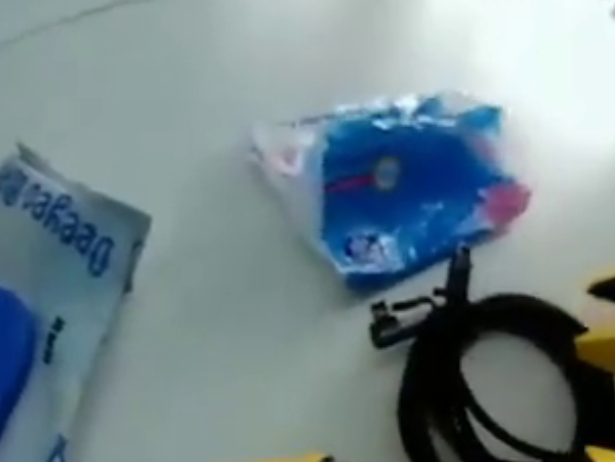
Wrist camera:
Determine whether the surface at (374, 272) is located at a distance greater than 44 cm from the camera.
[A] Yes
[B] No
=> B
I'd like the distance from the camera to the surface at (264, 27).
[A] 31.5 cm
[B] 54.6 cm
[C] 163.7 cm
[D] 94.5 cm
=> A
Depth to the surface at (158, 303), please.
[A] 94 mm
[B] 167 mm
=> B
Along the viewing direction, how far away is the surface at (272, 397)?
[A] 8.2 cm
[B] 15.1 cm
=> B
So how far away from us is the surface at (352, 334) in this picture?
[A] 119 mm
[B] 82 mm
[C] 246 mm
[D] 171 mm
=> D
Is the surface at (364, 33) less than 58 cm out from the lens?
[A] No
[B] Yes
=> B
